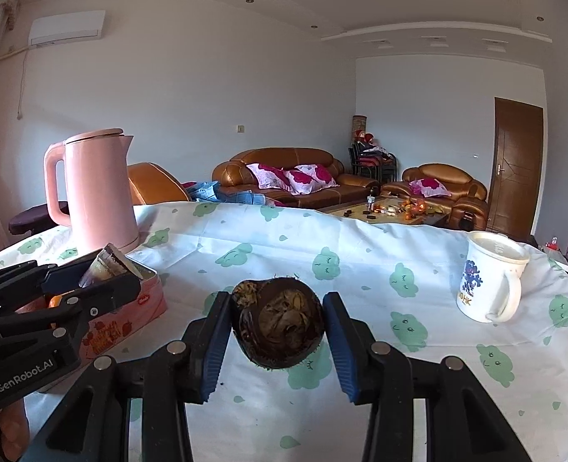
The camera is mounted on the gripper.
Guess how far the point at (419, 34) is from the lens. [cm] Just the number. 249
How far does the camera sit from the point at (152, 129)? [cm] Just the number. 217
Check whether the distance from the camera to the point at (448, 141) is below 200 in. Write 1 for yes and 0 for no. 1
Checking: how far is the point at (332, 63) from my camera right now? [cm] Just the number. 365
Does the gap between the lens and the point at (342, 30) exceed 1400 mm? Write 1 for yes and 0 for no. 1
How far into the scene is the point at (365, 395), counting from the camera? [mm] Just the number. 61
